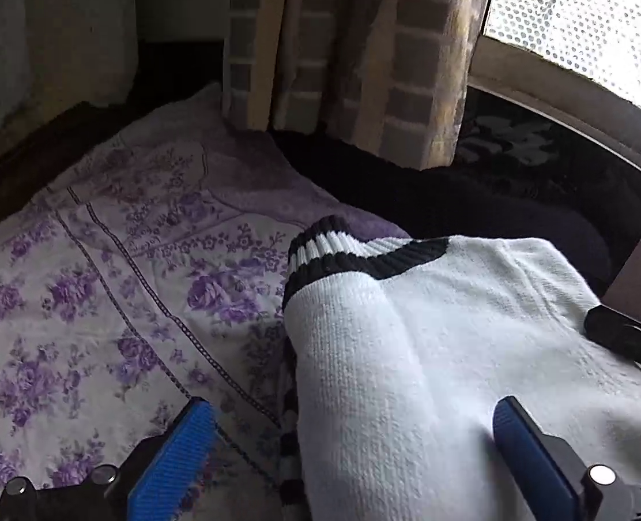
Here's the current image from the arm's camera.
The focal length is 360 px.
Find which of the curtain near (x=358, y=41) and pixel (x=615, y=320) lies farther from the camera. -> curtain near (x=358, y=41)
